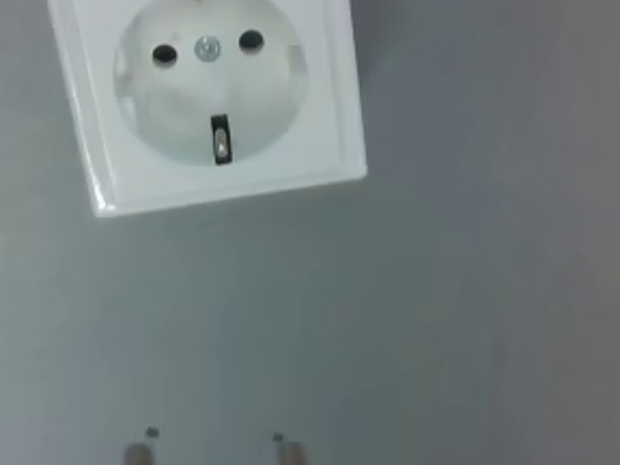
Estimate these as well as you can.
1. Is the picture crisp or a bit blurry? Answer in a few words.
A bit blurry
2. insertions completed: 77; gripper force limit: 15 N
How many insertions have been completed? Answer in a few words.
77 insertions
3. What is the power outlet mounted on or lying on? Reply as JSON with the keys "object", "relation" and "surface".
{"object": "power outlet", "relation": "on", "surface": "plain grey surface"}
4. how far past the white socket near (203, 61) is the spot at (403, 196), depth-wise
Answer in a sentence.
The difference in camera distance, the spot at (403, 196) minus the white socket near (203, 61), is 56 mm.
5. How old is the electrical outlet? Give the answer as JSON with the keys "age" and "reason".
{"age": null, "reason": "The photo can't show how old the outlet is."}
